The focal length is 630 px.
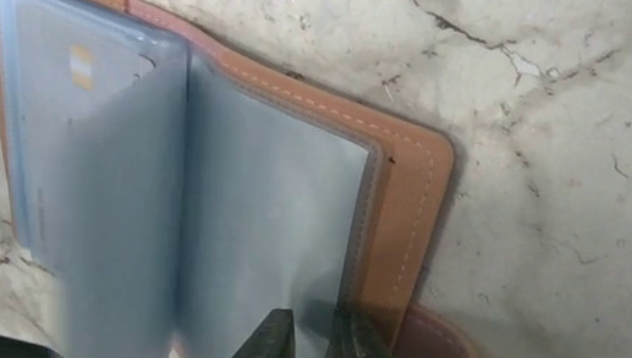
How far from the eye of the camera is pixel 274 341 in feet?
0.384

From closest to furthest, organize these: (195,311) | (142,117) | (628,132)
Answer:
(628,132), (142,117), (195,311)

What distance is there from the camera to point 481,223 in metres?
0.127

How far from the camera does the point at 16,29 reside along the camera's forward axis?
0.607 ft

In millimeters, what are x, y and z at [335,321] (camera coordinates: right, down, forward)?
(5, 34, 146)

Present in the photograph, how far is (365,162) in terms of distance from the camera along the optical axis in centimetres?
13.1

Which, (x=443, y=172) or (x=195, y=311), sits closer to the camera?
(x=443, y=172)

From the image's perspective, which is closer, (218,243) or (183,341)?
(218,243)

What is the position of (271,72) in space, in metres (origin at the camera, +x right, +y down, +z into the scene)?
(-0.010, -0.023, 0.143)

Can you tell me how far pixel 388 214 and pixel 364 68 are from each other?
0.031 meters

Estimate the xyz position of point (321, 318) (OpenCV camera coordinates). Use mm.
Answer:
(1, 34, 151)

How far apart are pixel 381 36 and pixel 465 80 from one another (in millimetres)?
20

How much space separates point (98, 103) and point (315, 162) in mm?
69

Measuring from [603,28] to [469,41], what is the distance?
0.024 metres

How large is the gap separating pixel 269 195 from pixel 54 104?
76mm

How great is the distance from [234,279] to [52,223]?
7.5cm

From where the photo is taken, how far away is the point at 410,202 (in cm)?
13.0

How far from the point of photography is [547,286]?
12.1cm

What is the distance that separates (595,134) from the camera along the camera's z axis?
0.109 meters

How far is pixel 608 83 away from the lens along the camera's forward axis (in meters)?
0.106

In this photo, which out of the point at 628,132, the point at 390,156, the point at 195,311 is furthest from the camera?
the point at 195,311

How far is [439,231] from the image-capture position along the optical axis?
13.3 cm

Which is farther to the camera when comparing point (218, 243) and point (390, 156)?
point (218, 243)
